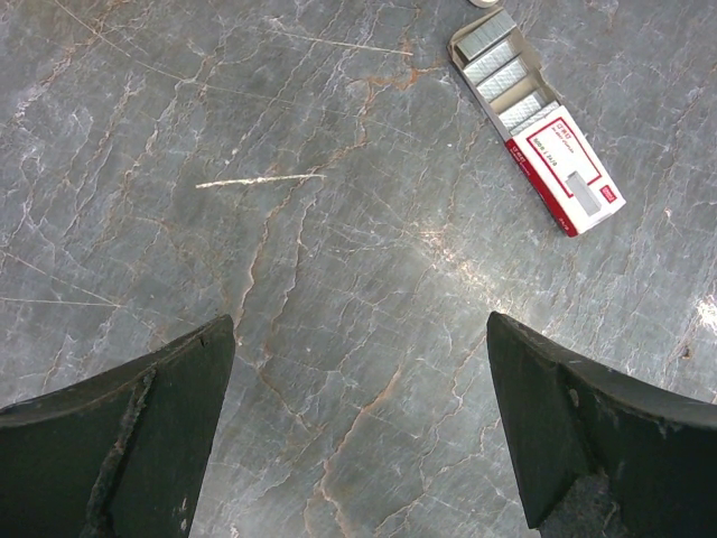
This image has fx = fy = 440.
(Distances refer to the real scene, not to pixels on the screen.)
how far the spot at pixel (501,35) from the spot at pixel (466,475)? approx. 25.5 cm
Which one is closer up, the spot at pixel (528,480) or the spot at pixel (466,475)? the spot at pixel (528,480)
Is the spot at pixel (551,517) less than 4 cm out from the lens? no
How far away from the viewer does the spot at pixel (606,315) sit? approx. 26.9 cm
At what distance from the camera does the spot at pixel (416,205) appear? approx. 25.3 cm
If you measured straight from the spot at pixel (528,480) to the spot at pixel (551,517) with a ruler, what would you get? approx. 1.4 cm
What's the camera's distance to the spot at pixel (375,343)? approx. 24.8 cm
